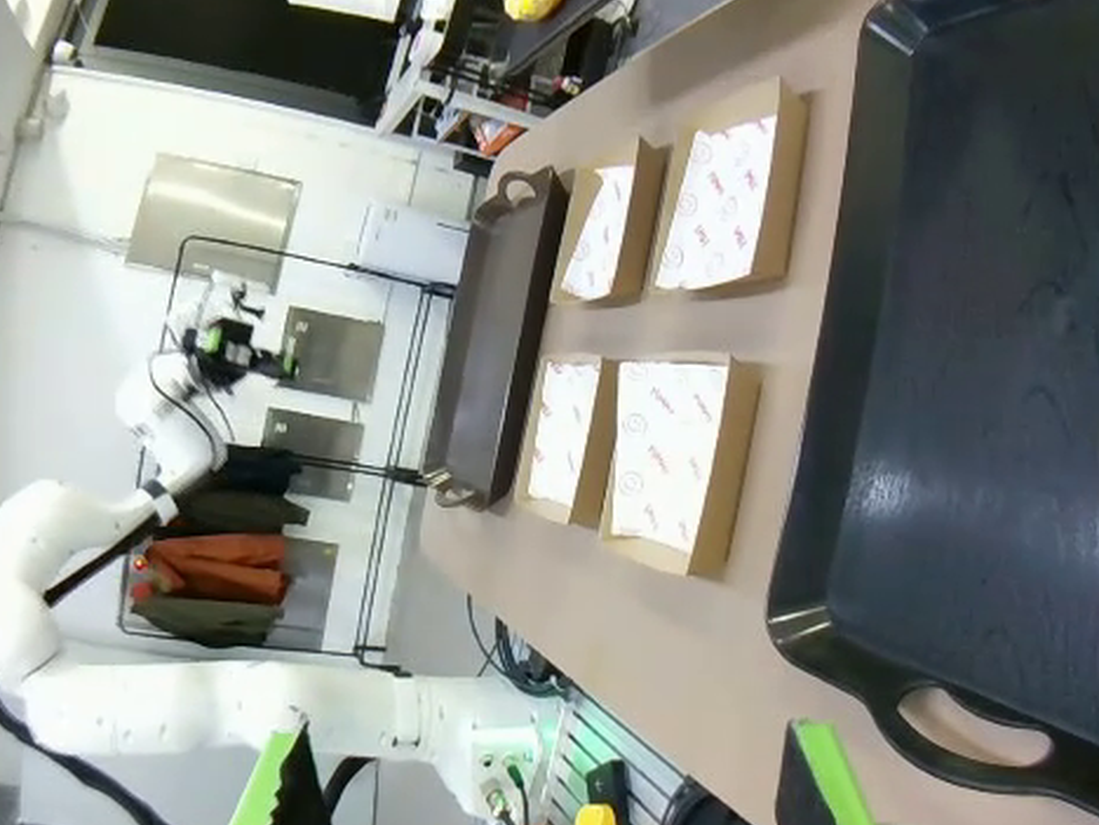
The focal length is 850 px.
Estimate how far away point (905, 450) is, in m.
0.405
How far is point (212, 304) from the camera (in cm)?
103.8
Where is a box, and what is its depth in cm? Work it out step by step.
Pixel: (682, 447)
Edge pixels: (658, 570), (694, 352)
Apparent span = √((694 − 658)² + (570 − 352)²) = 221 px
Actual span ≈ 15.4 cm
Distance = focal length × actual span ÷ apparent span = 850 × 15.4 ÷ 221 = 59.2 cm
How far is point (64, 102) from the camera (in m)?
3.336
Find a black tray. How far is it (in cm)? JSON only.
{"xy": [1032, 530], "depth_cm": 32.7}
